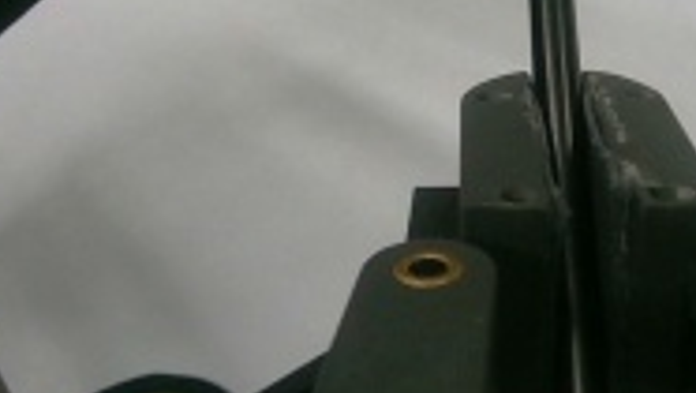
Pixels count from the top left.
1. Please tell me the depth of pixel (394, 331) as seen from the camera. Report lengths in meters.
0.067 m
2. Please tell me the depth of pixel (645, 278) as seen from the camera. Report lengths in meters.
0.075 m
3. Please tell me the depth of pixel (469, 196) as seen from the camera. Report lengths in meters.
0.081 m
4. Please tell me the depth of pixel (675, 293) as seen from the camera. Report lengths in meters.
0.075 m
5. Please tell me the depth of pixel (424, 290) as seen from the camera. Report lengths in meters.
0.072 m
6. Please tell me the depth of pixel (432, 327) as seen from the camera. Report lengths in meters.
0.066 m
